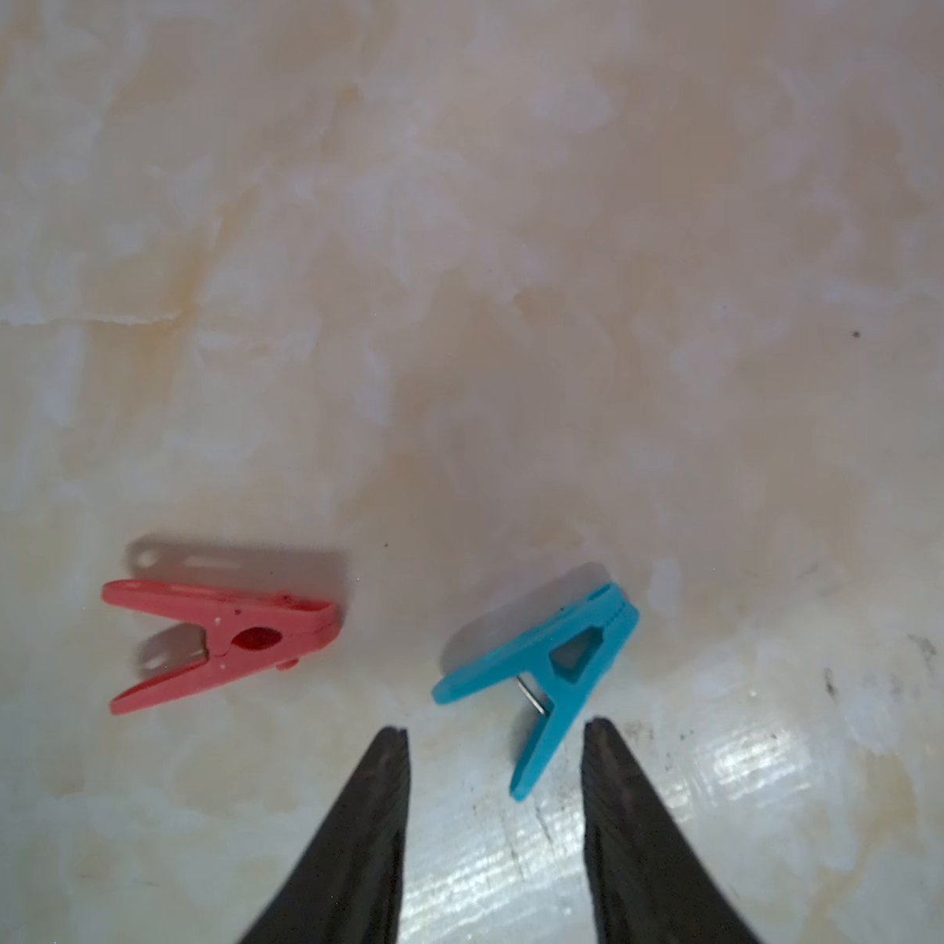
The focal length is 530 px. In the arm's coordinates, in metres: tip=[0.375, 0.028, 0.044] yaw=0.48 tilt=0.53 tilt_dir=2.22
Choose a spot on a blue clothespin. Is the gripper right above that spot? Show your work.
Blue clothespin: pixel (543, 670)
Where the gripper would land: (516, 686)
Offset right in the picture ≈ 0.007 m
Offset up in the picture ≈ 0.007 m
Picture right, in the arm's axes = (cos(yaw), sin(yaw)) = (cos(0.48), sin(0.48)) = (0.887, 0.462)
Picture up, in the arm's axes = (-sin(yaw), cos(yaw)) = (-0.462, 0.887)
Move = offset right * picture right + offset up * picture up = 0.007 * (0.887, 0.462) + 0.007 * (-0.462, 0.887) = (0.003, 0.009) m
Target = tip + move = (0.375, 0.028) + (0.003, 0.009) = (0.378, 0.037) m
Length of the move = sqrt(0.003^2 + 0.009^2) = 0.009 m
Lined up (within 0.02 m)? 0.009 < 0.02, so yes
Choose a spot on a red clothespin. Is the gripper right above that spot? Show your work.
Red clothespin: pixel (224, 637)
Where the gripper would land: (516, 686)
Offset right in the picture ≈ -0.069 m
Offset up in the picture ≈ 0.012 m
Picture right, in the arm's axes = (cos(yaw), sin(yaw)) = (cos(0.48), sin(0.48)) = (0.887, 0.462)
Picture up, in the arm's axes = (-sin(yaw), cos(yaw)) = (-0.462, 0.887)
Move = offset right * picture right + offset up * picture up = -0.069 * (0.887, 0.462) + 0.012 * (-0.462, 0.887) = (-0.067, -0.021) m
Target = tip + move = (0.375, 0.028) + (-0.067, -0.021) = (0.308, 0.007) m
Length of the move = sqrt((-0.067)^2 + (-0.021)^2) = 0.070 m
Lined up (within 0.02 m)? 0.070 >= 0.02, so no
